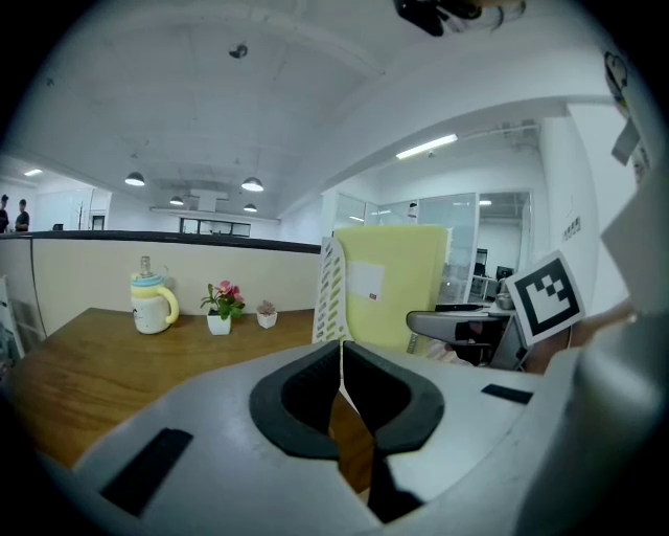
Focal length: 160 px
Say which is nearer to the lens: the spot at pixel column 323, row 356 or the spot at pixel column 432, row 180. The spot at pixel column 323, row 356.
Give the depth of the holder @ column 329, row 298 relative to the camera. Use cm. 32.4 cm.
